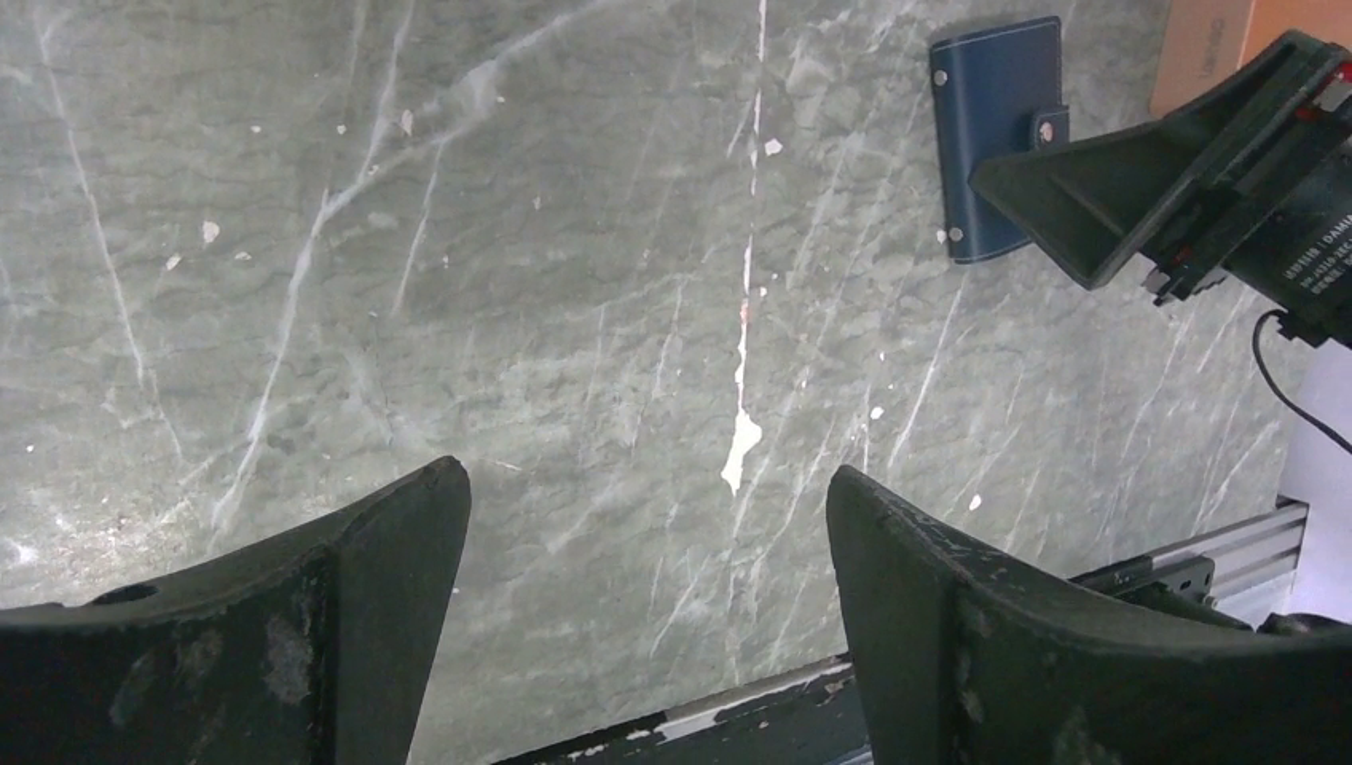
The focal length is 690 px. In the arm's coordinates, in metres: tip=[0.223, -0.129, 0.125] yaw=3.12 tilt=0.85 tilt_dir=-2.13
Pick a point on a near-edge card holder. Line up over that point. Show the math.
Near-edge card holder: at (1002, 115)
Where the gripper would land: (493, 380)
Gap right in the image ≈ 0.239 m
Gap up in the image ≈ 0.113 m
Image right, in the arm's axes = (cos(yaw), sin(yaw)) = (cos(3.12), sin(3.12)) = (-1.000, 0.022)
Image up, in the arm's axes = (-sin(yaw), cos(yaw)) = (-0.022, -1.000)
Move = gap right · image right + gap up · image up = 0.239 · (-1.000, 0.022) + 0.113 · (-0.022, -1.000) = (-0.241, -0.108) m
Goal = tip + move = (0.223, -0.129) + (-0.241, -0.108) = (-0.018, -0.237) m
Distance to move = √((-0.241)² + (-0.108)²) = 0.264 m
Lined up before the move (within 0.02 m)? 0.264 ≥ 0.02, so no
